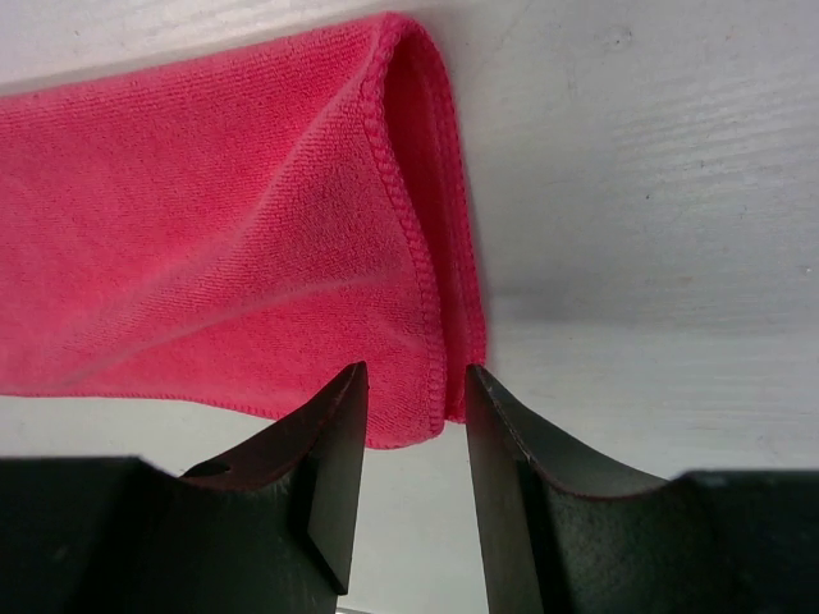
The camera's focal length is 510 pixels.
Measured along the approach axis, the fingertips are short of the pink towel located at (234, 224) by 0.049 metres.
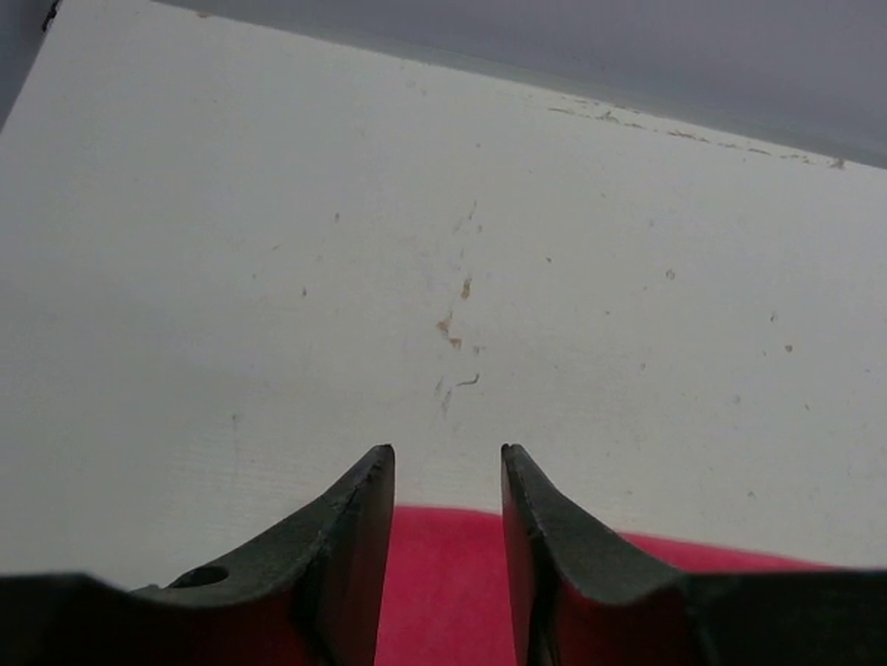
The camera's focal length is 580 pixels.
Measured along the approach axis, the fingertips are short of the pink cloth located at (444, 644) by 0.010 metres.
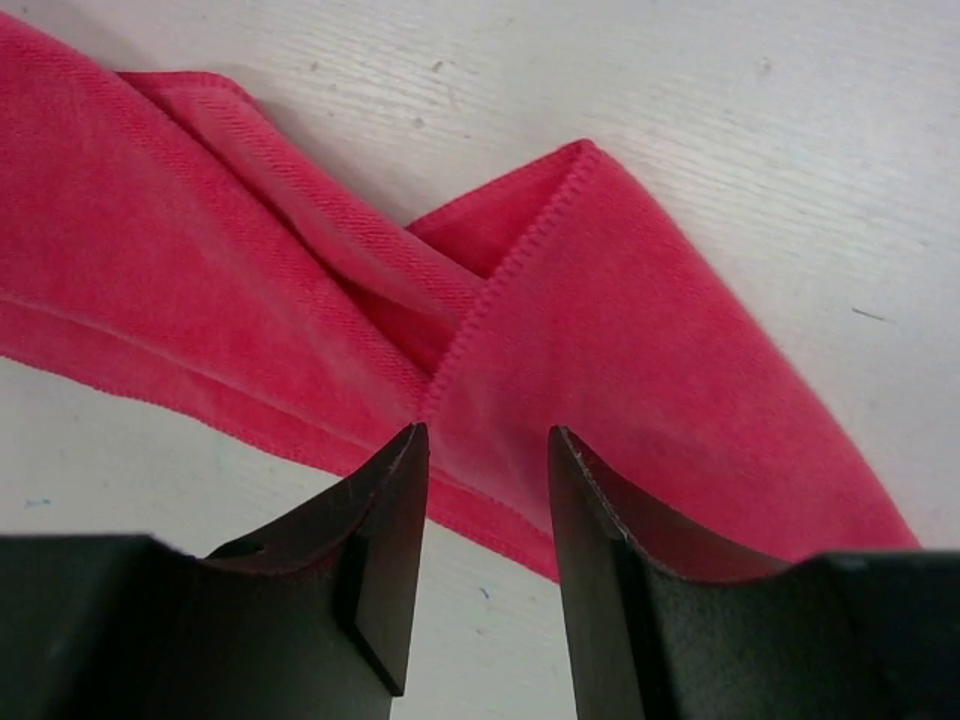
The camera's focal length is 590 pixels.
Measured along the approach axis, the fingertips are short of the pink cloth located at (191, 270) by 0.080 metres.
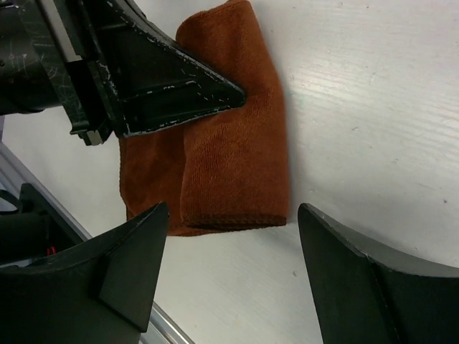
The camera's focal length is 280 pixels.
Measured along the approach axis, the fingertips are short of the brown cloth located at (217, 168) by 0.035 metres.
